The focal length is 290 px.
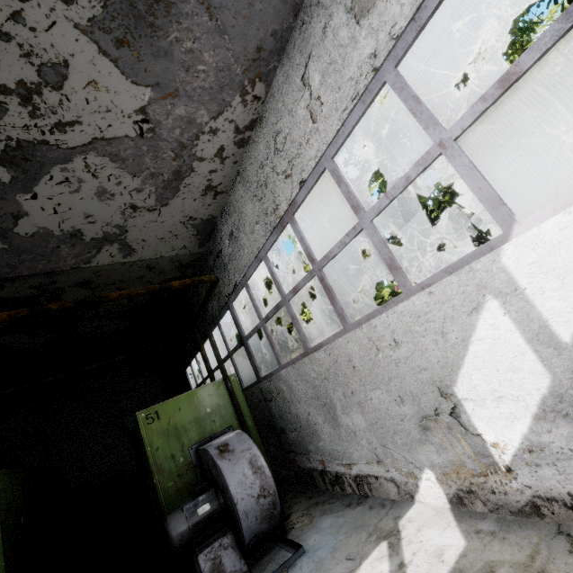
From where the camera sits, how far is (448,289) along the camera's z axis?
129 inches

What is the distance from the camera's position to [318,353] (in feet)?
17.8

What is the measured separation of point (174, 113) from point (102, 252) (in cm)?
402

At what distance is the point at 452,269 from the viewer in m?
3.23

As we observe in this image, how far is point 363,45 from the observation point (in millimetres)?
3512

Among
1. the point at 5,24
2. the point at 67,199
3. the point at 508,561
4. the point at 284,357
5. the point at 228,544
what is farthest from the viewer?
the point at 284,357

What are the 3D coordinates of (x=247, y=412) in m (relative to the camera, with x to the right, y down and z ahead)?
(-0.84, 2.72, 6.22)

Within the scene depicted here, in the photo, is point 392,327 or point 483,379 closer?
point 483,379

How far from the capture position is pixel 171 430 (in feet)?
17.9

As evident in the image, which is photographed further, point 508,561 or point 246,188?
point 246,188

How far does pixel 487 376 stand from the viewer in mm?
3117

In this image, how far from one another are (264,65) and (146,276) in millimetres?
6614

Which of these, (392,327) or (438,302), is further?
(392,327)

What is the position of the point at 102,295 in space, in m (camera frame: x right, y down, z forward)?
(-2.67, 0.13, 4.20)

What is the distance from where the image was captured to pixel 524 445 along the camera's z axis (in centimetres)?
296

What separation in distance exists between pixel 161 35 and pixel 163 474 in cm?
675

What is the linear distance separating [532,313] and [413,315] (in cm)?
121

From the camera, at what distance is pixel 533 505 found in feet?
9.86

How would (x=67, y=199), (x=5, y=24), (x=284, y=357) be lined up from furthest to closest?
(x=284, y=357)
(x=67, y=199)
(x=5, y=24)

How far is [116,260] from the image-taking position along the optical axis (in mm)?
7510

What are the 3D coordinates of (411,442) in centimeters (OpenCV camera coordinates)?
(178, 222, 411)

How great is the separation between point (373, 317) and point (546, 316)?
6.47 ft

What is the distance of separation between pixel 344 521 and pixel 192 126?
7114 mm
